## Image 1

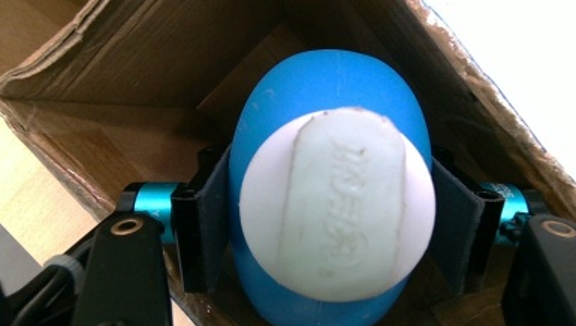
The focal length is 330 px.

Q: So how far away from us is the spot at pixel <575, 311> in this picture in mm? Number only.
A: 50
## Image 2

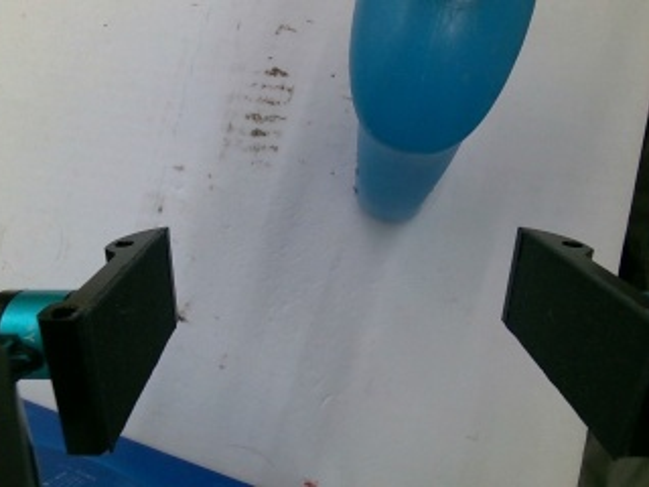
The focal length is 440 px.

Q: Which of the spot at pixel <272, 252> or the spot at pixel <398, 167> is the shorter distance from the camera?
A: spot at pixel <398, 167>
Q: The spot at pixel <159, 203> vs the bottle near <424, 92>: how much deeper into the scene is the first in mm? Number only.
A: 174
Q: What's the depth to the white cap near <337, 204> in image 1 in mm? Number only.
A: 61
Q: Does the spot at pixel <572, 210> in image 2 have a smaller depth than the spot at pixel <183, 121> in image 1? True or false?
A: false
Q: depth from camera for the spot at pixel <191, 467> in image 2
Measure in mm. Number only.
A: 272
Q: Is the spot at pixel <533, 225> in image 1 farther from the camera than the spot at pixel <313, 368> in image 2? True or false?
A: false
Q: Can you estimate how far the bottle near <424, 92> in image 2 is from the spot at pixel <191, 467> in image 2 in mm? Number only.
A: 260
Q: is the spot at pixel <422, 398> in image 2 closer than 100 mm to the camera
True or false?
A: false
